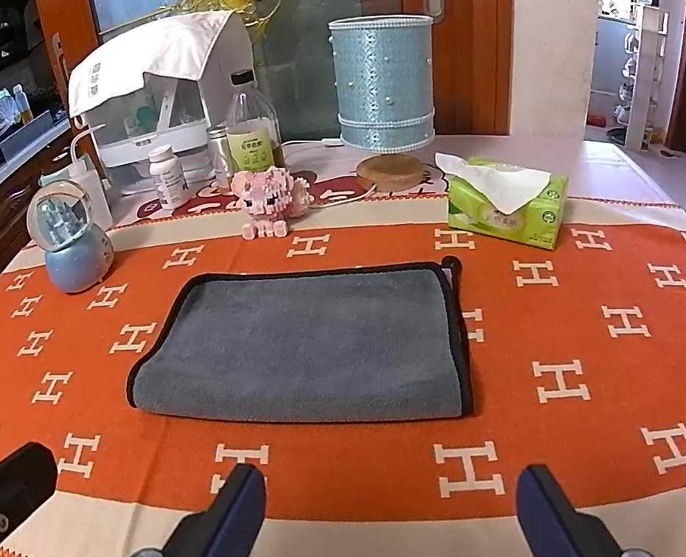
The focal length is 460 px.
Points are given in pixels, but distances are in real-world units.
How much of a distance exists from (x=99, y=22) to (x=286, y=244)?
0.699m

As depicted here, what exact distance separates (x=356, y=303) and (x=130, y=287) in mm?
307

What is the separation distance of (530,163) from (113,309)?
0.656m

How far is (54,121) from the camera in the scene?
1702 millimetres

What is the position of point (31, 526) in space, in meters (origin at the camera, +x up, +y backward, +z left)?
(-0.203, -0.288, 0.291)

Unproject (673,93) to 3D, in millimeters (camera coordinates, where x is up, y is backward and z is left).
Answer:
(1420, -2341, -2219)

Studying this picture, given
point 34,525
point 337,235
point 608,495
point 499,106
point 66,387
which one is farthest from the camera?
point 499,106

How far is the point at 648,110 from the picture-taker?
7.965 ft

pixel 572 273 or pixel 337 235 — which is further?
pixel 337 235

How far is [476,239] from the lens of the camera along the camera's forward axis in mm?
521

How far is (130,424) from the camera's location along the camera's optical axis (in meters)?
0.369

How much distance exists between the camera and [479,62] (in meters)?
0.728

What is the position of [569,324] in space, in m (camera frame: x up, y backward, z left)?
(-0.039, -0.393, -0.216)

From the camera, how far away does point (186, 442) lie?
13.62 inches

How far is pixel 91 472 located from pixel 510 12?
34.75 inches

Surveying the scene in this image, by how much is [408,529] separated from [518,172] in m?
0.411

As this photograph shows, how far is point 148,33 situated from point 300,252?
0.477 m

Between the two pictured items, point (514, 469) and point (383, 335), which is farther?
point (383, 335)

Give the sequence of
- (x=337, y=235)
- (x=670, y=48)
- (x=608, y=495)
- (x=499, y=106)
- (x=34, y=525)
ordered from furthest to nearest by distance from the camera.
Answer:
(x=670, y=48), (x=499, y=106), (x=337, y=235), (x=34, y=525), (x=608, y=495)

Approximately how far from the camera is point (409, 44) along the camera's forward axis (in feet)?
1.670

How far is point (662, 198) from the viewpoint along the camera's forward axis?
57.6 cm

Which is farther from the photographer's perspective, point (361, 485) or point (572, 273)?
point (572, 273)

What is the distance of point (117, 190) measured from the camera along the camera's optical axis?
31.56 inches
